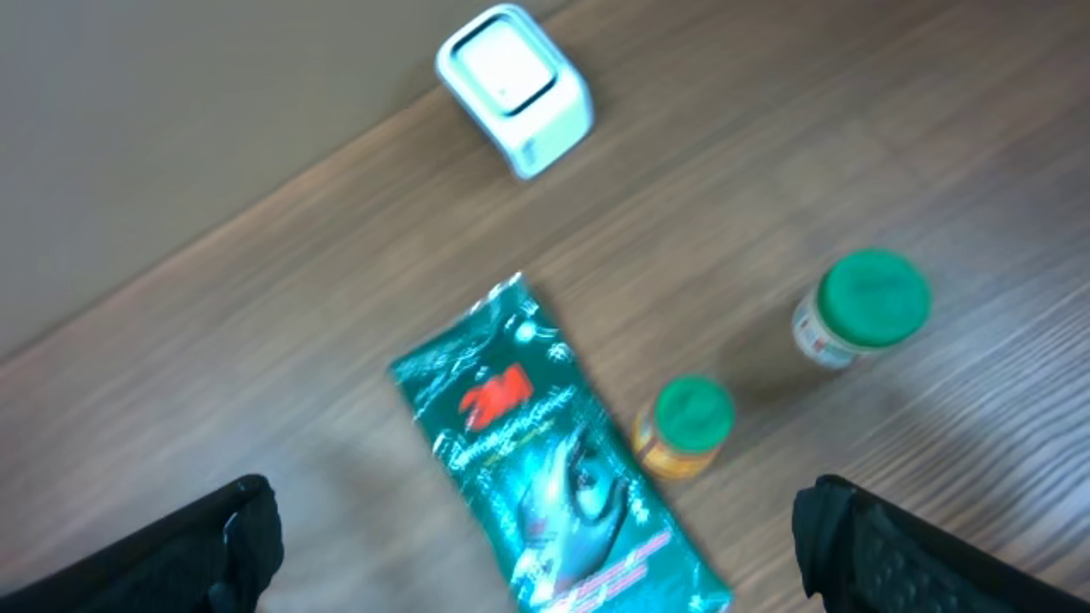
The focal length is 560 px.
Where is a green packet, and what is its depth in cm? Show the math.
Position in the image: (596, 552)
Endpoints: (483, 531), (622, 440)
Size in pixels = sqrt((622 - 483)^2 + (531 - 440)^2) = 166 px
Real size ≈ 12.6 cm
Distance from the camera = focal length * real size / size in pixels = 560 * 12.6 / 166 = 42.5 cm
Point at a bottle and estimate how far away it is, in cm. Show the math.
Position in the image: (864, 309)
Endpoints: (814, 359), (910, 263)
Size in pixels = sqrt((910 - 814)^2 + (359 - 263)^2) = 136 px
Real size ≈ 9.7 cm
Distance from the camera = focal length * real size / size in pixels = 560 * 9.7 / 136 = 39.9 cm
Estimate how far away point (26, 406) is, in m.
0.538
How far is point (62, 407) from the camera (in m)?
0.532
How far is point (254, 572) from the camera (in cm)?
8.8
